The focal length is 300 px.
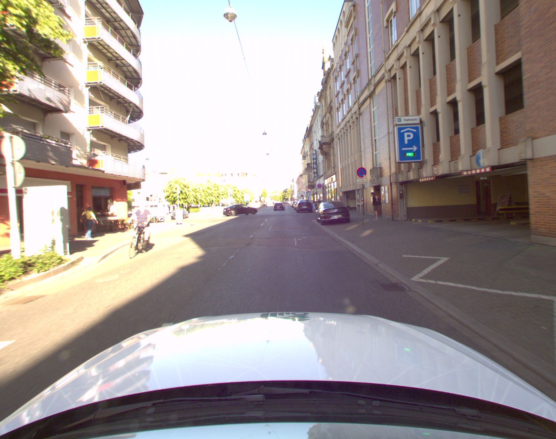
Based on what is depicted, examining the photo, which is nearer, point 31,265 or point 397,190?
point 31,265

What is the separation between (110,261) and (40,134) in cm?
878

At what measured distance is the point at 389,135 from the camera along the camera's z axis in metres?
16.7

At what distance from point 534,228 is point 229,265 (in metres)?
7.81

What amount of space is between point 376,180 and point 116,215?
18953mm

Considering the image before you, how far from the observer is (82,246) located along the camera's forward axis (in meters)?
13.4

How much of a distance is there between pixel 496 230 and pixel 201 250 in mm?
10001

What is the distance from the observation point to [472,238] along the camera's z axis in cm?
928

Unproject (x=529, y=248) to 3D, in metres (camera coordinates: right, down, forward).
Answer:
(6.00, 0.67, 7.10)

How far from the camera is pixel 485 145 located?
29.9 ft

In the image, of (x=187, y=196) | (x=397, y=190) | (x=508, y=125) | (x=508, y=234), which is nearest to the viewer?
(x=508, y=125)

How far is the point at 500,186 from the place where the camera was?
54.7 ft

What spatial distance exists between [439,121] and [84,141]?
19.9 m

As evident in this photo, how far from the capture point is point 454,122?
36.8 ft

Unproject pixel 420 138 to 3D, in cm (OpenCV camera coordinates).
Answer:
(619, -346, 1259)

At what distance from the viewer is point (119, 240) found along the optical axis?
602 inches

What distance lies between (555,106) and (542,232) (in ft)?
9.78

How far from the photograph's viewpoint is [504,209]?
47.3 ft

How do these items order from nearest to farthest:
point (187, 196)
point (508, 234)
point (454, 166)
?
point (508, 234) → point (454, 166) → point (187, 196)

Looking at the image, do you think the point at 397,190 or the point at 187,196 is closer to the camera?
the point at 397,190

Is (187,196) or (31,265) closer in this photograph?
(31,265)

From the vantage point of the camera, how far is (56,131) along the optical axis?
53.6 ft

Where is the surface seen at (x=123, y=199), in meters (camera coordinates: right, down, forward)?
(-12.05, -1.58, 23.29)
